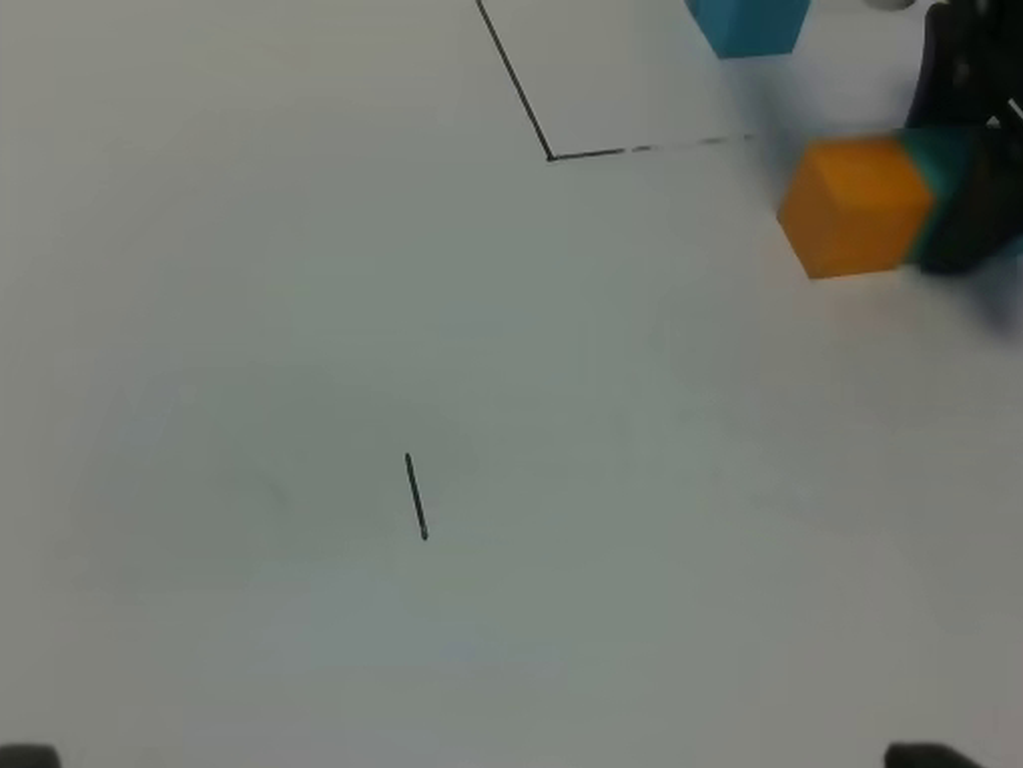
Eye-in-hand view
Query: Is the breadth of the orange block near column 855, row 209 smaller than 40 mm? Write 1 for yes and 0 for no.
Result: 0
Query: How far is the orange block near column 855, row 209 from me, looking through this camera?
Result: 496 mm.
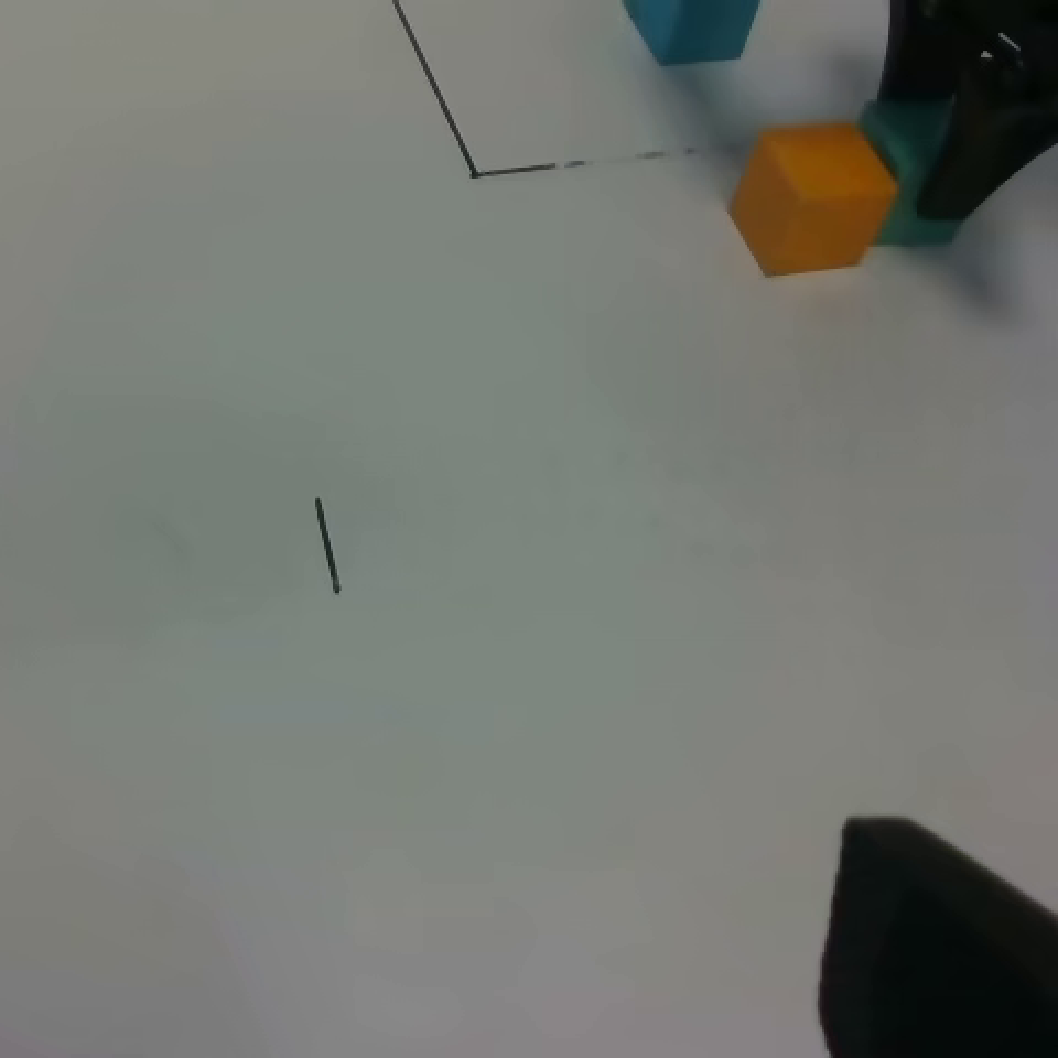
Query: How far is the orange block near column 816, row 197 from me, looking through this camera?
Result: 494 mm.
